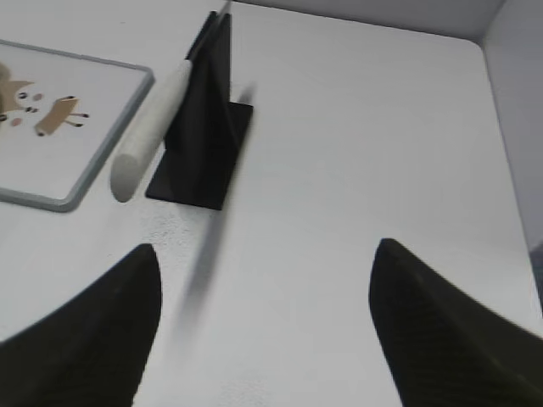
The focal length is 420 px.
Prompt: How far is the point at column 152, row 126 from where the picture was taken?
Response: The point at column 152, row 126 lies at roughly 273 mm from the camera.

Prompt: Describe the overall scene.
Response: A mostly bare white table is seen from above, with two dark gripper fingers reaching in from the bottom edge. Toward the upper left, a black upright stand has a long, pale, rounded object against its side. Further left, partly cut off, is a flat white panel with a grey border and some brownish shapes on it.

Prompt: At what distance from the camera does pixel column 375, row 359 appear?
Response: Pixel column 375, row 359 appears at a camera distance of 333 mm.

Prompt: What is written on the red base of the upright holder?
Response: The base of the upright holder is black, not red, and no writing can be seen on it.

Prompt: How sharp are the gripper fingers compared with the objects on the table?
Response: The gripper fingers look dark and blurry, while the objects on the table are noticeably clearer.

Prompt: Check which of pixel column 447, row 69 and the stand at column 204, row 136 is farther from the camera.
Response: Between pixel column 447, row 69 and the stand at column 204, row 136, the one lying at greater depth is pixel column 447, row 69.

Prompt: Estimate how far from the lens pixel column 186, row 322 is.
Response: From where the picture was taken, pixel column 186, row 322 is about 340 mm away.

